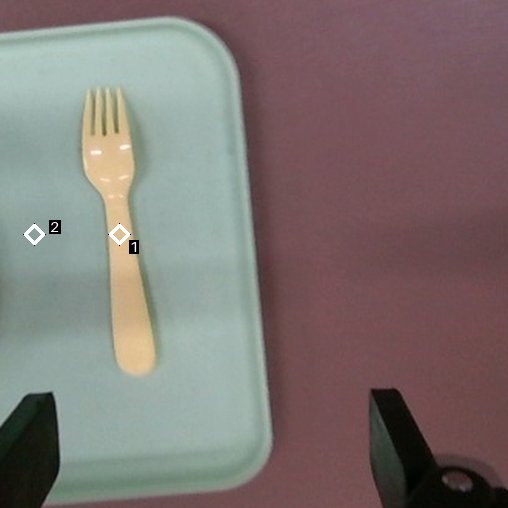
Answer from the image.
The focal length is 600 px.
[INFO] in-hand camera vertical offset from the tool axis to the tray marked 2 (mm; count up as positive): 18
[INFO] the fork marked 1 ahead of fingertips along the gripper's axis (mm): 152
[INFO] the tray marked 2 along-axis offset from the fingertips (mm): 156
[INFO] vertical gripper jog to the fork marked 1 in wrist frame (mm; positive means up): 19
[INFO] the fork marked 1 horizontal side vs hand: left
